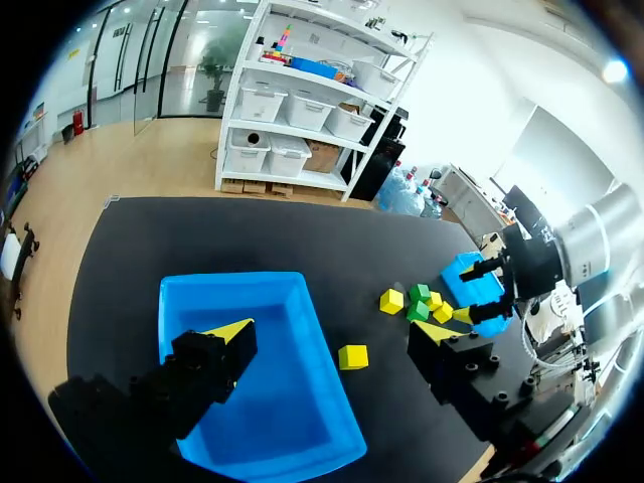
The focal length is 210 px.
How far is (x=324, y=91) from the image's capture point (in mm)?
1433

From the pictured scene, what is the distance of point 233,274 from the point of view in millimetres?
217

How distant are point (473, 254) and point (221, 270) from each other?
0.606m

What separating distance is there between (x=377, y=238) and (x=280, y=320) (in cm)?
30.3

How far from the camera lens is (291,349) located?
24.8 cm

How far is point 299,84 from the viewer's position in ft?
4.378

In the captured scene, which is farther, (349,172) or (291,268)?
(349,172)

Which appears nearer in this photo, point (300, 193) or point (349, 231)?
point (349, 231)

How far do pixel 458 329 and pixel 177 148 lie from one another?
2.407m

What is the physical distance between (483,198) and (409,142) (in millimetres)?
1145

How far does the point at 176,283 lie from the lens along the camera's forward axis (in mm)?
180

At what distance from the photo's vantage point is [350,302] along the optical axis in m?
0.339

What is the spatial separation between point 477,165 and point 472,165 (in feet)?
0.515

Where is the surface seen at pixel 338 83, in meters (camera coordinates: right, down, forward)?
(0.043, -1.053, 1.075)

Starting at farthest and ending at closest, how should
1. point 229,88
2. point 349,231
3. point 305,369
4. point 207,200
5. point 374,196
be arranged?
point 374,196
point 229,88
point 349,231
point 207,200
point 305,369

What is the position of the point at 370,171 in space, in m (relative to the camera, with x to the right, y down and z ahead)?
(0.344, -0.656, 1.772)

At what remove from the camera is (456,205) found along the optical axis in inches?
116.03

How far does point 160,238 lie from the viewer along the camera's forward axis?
0.263m

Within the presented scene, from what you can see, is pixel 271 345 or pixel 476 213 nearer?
pixel 271 345

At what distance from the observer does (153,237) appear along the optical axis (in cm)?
25.7

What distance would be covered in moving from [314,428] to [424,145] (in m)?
2.852

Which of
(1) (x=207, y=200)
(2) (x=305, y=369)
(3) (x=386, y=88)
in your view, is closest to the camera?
(2) (x=305, y=369)

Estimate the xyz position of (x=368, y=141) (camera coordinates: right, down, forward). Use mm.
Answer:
(297, -843, 1546)
